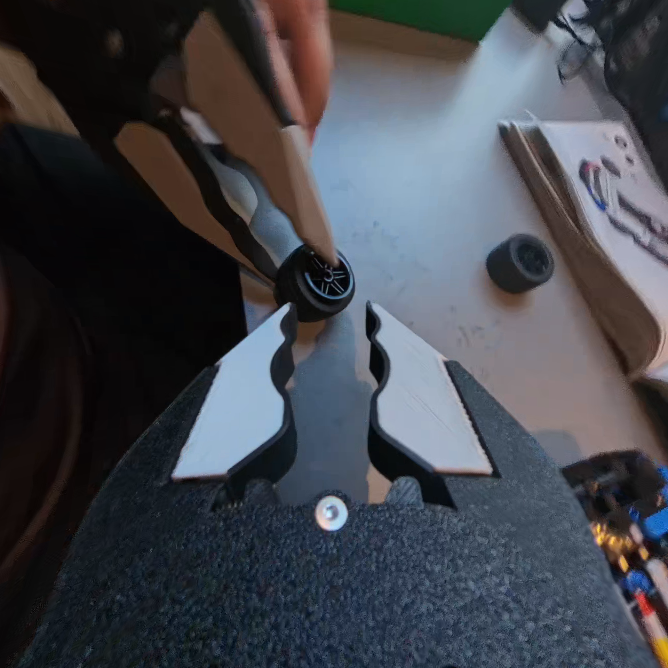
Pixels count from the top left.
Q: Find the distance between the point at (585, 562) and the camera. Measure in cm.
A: About 4.9 cm
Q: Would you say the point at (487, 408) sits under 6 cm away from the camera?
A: No
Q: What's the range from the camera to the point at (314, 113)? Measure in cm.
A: About 13.8 cm
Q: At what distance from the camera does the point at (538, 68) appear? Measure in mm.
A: About 338 mm
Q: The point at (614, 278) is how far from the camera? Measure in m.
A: About 0.229 m
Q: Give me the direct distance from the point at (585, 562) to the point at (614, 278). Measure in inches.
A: About 10.7 in
